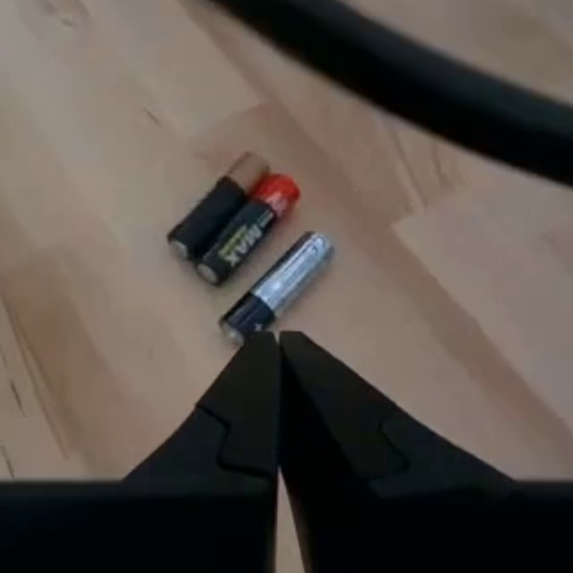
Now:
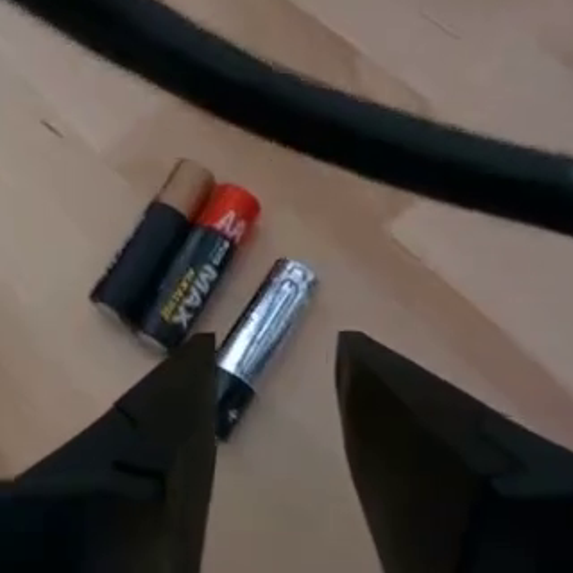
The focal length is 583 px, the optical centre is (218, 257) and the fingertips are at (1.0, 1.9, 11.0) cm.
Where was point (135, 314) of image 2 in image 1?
[198, 251]
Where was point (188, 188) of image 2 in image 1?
[250, 173]
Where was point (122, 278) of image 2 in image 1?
[193, 226]
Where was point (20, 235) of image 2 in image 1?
[121, 187]
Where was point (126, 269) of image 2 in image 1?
[196, 220]
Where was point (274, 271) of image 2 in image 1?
[303, 238]
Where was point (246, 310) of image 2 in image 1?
[279, 260]
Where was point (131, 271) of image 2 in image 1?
[200, 222]
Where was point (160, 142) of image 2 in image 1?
[232, 138]
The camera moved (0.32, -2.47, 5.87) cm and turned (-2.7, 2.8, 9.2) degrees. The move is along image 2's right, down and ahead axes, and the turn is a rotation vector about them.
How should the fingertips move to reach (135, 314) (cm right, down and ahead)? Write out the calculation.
Same point in image 1: (198, 251)
Lens distortion: small
Corrected for the turn = (198, 251) rotated by (2.7, -2.8, -9.2) degrees = (167, 229)
Shift in y = 229 - 314 = -85 px
Pixels from centre = 229 - 257 = -28 px
Depth = (focal length · move down - pixels from centre · move ahead) / shift = (583 · (-2.47) - (-28) · 5.87) / (-85) = (-1440.01 - (-164.36)) / (-85) = -1275.65 / (-85) = 15.0 cm
Right of the camera = (x - centre x) · depth / focal length = (135 - 218) · 15.0 / 583 = -2.1 cm
Down from the camera = (y - centre y) · depth / focal length = (314 - 257) · 15.0 / 583 = 1.5 cm
From the fingertips = (right, down, depth) - fingertips = (-2.1, 1.5, 15.0) - (1.0, 1.9, 11.0) = (-3.1, -0.4, 4.0) cm
Between the fingers? no
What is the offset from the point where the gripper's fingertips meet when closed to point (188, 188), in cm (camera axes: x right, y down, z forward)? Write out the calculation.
Same point in image 1: (250, 173)
Lens distortion: small
Corrected for the turn = (250, 173) rotated by (2.7, -2.8, -9.2) degrees = (206, 143)
Shift in y = 143 - 188 = -45 px
Pixels from centre = 143 - 257 = -114 px
Depth = (focal length · move down - pixels from centre · move ahead) / shift = (583 · (-2.47) - (-114) · 5.87) / (-45) = (-1440.01 - (-669.18)) / (-45) = -770.83 / (-45) = 17.1 cm
Right of the camera = (x - centre x) · depth / focal length = (188 - 218) · 17.1 / 583 = -0.9 cm
Down from the camera = (y - centre y) · depth / focal length = (188 - 257) · 17.1 / 583 = -2.0 cm
From the fingertips = (right, down, depth) - fingertips = (-0.9, -2.0, 17.1) - (1.0, 1.9, 11.0) = (-1.9, -3.9, 6.1) cm
Between the fingers? no
